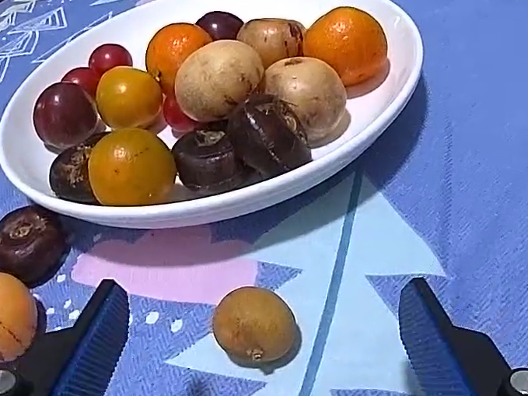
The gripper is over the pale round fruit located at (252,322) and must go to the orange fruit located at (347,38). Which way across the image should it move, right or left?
right

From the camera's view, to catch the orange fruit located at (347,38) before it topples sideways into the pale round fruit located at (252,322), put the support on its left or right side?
left

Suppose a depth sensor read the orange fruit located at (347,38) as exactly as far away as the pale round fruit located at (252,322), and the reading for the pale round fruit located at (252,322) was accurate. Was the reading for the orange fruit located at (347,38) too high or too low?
too low

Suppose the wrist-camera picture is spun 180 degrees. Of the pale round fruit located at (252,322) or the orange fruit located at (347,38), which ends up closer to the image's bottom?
the orange fruit

